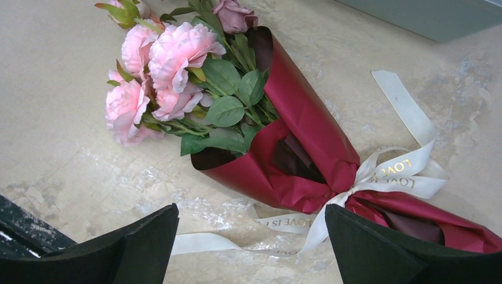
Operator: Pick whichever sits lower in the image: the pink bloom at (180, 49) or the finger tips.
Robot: the finger tips
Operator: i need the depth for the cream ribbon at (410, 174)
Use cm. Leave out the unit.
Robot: 29.1
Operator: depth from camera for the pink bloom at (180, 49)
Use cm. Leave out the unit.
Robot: 22.7
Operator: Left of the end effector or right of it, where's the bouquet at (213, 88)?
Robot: left
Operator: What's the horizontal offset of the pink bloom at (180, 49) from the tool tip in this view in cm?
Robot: left by 6.3
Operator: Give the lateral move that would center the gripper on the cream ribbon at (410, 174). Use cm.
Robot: right by 18.0
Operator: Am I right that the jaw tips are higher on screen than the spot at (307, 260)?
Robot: yes
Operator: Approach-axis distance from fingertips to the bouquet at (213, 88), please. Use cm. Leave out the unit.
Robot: 15.6
